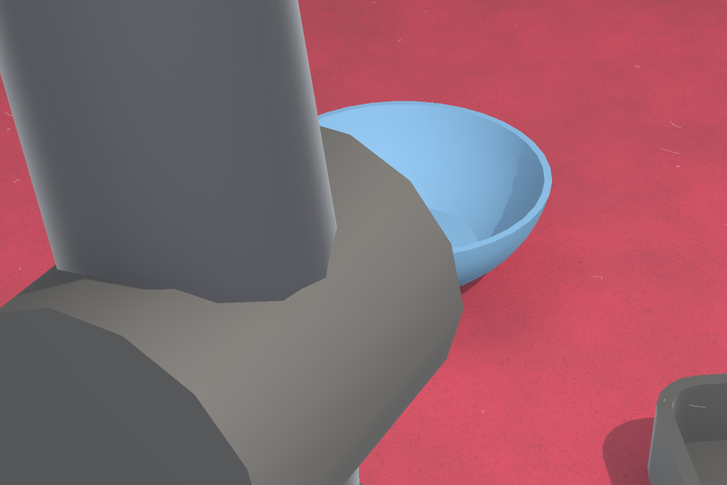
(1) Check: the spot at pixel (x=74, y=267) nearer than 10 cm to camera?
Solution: no
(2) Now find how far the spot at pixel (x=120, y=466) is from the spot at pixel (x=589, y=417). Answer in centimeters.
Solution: 23.7 cm
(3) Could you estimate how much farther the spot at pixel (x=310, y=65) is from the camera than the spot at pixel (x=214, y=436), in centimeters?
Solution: 44.2 cm
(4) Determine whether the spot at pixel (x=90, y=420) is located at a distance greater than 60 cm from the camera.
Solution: no
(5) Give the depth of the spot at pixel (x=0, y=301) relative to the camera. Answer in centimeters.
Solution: 57.6 cm
